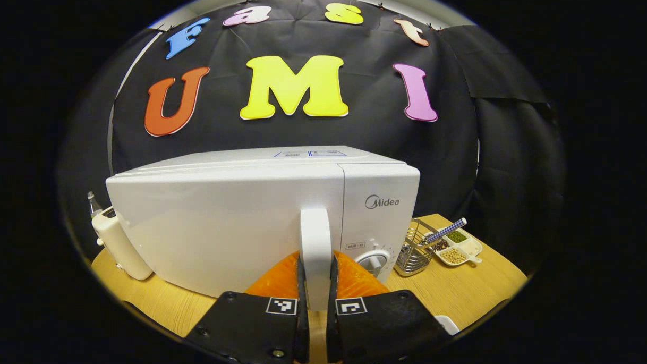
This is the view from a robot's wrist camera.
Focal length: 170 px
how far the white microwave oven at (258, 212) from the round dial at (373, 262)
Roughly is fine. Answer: 110 mm
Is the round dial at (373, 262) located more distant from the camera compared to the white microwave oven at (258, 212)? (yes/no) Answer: yes
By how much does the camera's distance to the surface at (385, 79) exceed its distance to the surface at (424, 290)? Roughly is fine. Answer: 289 mm
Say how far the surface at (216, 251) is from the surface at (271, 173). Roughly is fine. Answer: 97 mm
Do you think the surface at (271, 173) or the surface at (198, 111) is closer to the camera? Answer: the surface at (271, 173)
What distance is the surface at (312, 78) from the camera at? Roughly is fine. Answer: 451 mm
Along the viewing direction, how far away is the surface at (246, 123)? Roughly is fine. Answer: 442 mm
